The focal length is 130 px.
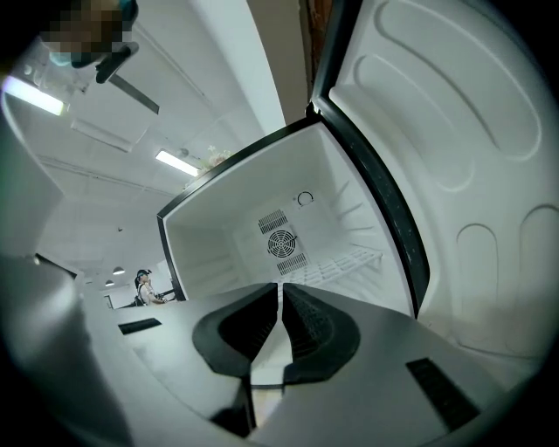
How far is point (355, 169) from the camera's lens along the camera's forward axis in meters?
0.170

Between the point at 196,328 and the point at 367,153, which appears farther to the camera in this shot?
the point at 367,153

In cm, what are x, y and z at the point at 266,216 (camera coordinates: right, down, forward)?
(-4.2, -1.6, 40.2)

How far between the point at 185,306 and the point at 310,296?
0.253ft

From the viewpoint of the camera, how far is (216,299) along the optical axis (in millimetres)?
70

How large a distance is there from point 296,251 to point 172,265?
31.0 cm

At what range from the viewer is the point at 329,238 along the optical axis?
359mm

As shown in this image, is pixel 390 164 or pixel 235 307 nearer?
pixel 235 307

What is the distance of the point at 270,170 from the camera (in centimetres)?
27.0

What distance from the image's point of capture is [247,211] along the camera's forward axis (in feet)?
1.312

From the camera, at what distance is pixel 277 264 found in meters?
0.383

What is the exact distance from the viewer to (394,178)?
0.097m

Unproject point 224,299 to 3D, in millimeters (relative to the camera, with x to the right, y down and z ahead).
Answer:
(-35, 48, 71)

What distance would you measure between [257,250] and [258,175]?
230mm

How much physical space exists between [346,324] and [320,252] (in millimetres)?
324

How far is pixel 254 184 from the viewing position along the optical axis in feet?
0.961

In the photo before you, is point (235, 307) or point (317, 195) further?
point (317, 195)

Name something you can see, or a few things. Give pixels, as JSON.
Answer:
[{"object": "shelf", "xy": [335, 262]}]
